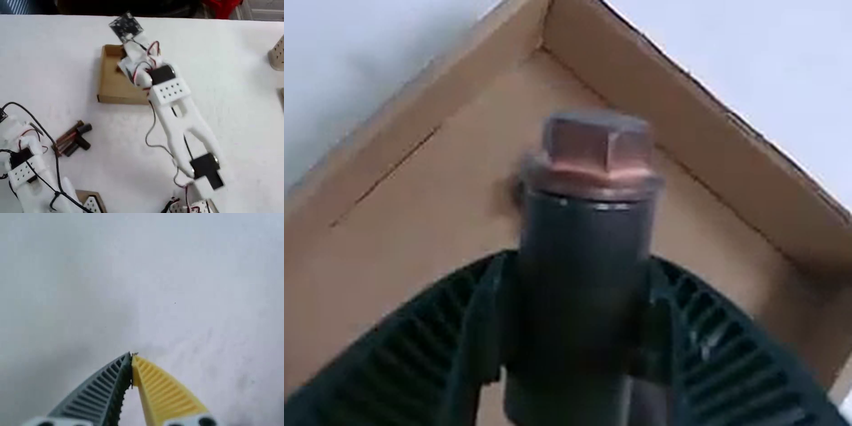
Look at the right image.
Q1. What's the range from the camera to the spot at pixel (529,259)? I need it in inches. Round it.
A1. 5 inches

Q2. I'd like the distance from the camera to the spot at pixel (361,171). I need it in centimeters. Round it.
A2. 27 centimeters

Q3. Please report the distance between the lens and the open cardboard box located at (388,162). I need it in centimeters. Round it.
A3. 28 centimeters

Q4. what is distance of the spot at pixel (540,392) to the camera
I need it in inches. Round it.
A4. 5 inches

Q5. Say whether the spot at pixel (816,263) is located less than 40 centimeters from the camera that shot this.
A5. yep

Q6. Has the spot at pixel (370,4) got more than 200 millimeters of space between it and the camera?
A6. yep

